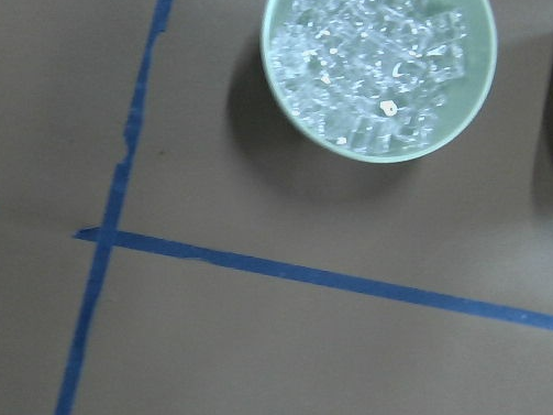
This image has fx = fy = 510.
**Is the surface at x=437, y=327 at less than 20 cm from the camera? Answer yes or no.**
No

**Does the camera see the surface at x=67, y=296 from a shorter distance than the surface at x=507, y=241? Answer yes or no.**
Yes

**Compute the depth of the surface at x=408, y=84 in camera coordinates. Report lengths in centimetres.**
30 cm

